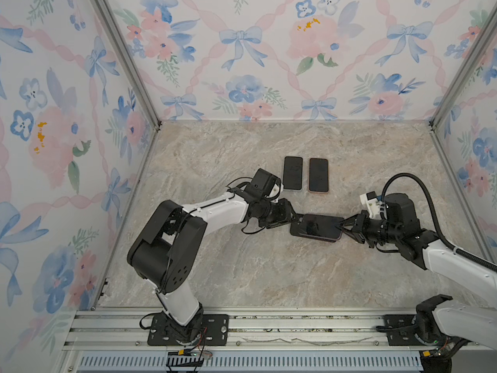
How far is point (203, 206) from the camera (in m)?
0.555
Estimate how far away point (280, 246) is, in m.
0.905
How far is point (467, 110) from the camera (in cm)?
107.3
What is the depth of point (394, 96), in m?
1.174
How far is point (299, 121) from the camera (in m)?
1.255
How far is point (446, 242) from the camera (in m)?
0.598
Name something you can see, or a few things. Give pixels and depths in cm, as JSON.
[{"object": "black phone", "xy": [292, 171], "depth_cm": 107.1}]
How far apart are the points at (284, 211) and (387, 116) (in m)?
0.707
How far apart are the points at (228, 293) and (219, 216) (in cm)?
37.8
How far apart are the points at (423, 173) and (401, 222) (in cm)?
46.9
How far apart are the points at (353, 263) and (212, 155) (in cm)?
62.5
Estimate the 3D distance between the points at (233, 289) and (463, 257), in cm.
58.3
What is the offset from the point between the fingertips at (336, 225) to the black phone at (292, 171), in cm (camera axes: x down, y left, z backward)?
-14.1, 11.7, -22.3
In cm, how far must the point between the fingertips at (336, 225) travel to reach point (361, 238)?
9.4
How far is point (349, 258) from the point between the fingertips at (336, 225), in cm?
12.2
